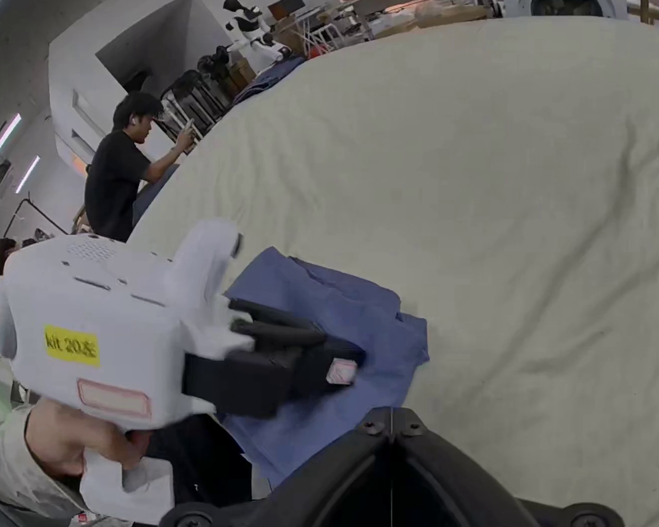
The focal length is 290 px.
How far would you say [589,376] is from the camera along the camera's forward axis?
132 millimetres

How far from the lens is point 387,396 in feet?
0.63

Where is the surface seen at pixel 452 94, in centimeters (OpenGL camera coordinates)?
(18.8, 28.6, -39.0)

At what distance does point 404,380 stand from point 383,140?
0.34m

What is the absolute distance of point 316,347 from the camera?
18.0cm

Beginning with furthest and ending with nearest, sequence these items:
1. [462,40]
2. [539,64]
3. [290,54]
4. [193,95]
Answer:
[193,95], [290,54], [462,40], [539,64]

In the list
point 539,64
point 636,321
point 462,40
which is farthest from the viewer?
point 462,40

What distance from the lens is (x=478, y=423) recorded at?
0.17m

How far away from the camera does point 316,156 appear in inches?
18.53

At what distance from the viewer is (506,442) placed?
0.15 m

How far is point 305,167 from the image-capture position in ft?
1.53

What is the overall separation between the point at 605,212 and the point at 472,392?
0.686 ft

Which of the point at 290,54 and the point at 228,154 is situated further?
the point at 290,54

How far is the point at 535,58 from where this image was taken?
35.3cm

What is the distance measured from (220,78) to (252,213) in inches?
195.89

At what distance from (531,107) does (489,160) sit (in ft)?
0.45

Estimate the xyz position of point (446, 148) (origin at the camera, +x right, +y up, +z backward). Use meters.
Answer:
(0.143, 0.151, -0.326)

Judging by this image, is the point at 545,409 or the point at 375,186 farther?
the point at 375,186

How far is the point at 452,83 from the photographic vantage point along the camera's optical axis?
1.346 feet

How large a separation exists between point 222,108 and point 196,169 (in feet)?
15.27

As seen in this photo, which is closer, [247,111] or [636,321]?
[636,321]

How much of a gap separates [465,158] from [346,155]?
0.614 feet

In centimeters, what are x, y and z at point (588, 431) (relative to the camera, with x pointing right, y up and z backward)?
(17.1, -11.5, -11.4)
